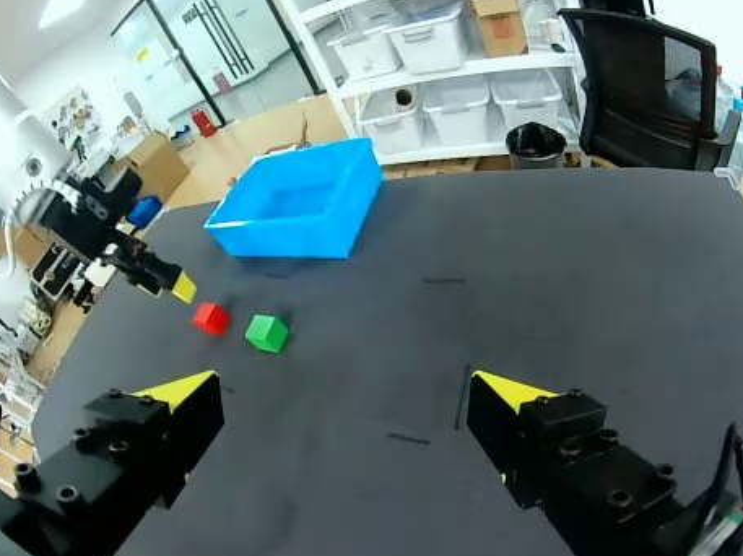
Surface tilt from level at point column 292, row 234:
87 degrees
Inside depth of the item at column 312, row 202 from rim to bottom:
7.0 centimetres
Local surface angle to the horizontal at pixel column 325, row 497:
0 degrees
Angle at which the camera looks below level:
46 degrees
